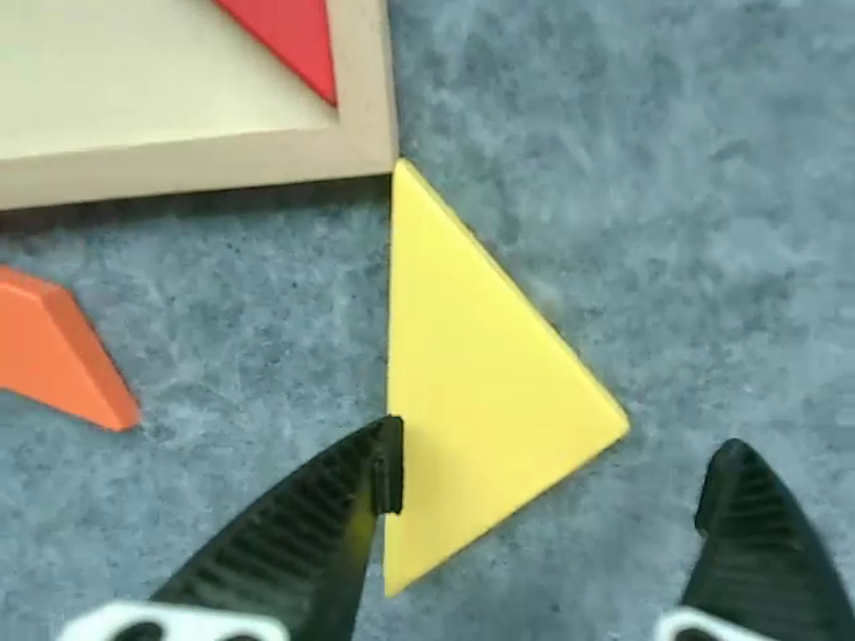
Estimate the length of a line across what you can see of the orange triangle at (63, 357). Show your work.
True size ~ 2.2 cm
Opposite edges: (46, 403), (81, 312)
Size in the image = sqrt((81 - 46)**2 + (403 - 312)**2) = 97 px
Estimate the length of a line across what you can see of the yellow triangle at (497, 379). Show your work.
True size ~ 4.0 cm
Opposite edges: (389, 377), (597, 382)
Size in the image = sqrt((597 - 389)**2 + (382 - 377)**2) = 208 px
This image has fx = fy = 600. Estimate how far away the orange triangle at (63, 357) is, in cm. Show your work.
Distance = focal length * true size / size in the image = 600 * 2.2 / 97 = 13.6 cm
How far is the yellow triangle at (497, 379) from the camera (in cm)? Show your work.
Distance = focal length * true size / size in the image = 600 * 4.0 / 208 = 11.5 cm
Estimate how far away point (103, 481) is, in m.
0.149
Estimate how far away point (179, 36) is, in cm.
11.8
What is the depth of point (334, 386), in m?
0.134
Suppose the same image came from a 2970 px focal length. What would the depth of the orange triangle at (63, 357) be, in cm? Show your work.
Distance = focal length * true size / size in the image = 2970 * 2.2 / 97 = 67.4 cm
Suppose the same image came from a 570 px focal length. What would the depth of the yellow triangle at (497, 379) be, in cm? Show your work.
Distance = focal length * true size / size in the image = 570 * 4.0 / 208 = 11.0 cm
